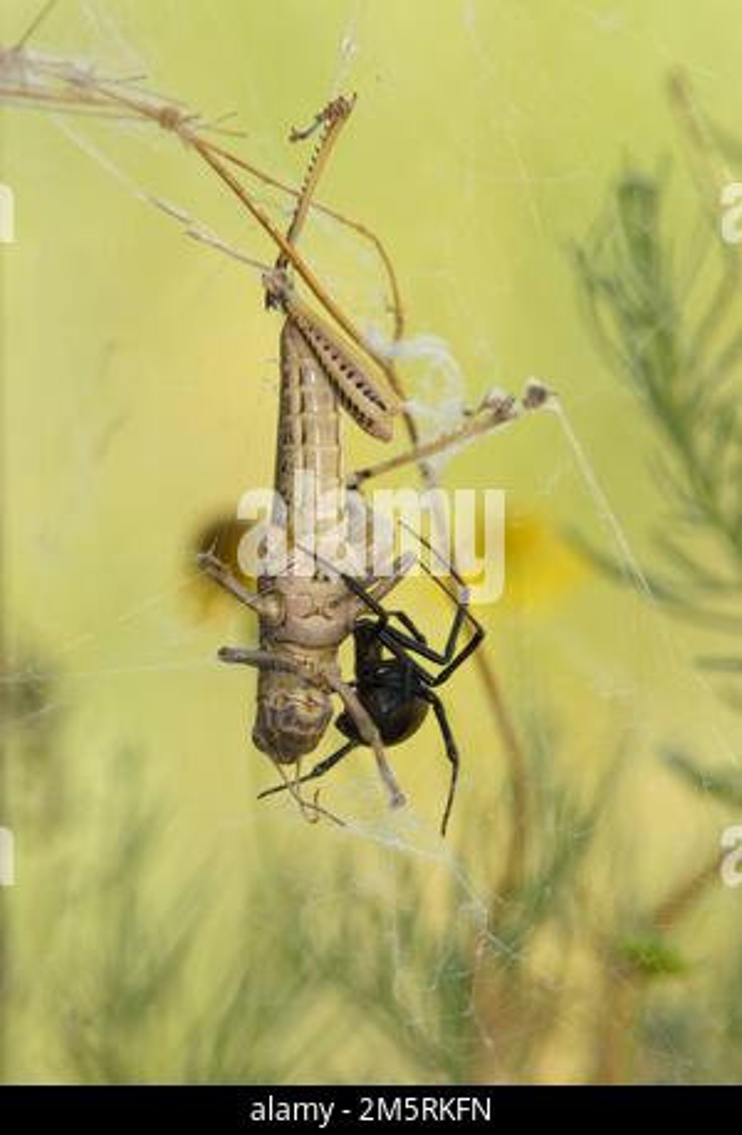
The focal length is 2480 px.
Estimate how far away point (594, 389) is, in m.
0.25
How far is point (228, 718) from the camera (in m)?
0.25
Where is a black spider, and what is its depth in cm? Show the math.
Position in the image: (399, 681)
Opposite edges: (312, 780), (439, 582)
Size in pixels = √((439 − 312)² + (780 − 582)²) = 235 px
Actual size ≈ 2.2 cm
Depth = focal length × actual size / size in pixels = 2480 × 2.2 / 235 = 23.2 cm
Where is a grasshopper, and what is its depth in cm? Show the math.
Position in the image: (315, 461)
Opposite edges: (295, 762), (335, 100)
Size in pixels = √((335 − 295)² + (762 − 100)²) = 663 px
Actual size ≈ 5.8 cm
Depth = focal length × actual size / size in pixels = 2480 × 5.8 / 663 = 21.7 cm
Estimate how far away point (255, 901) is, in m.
0.24
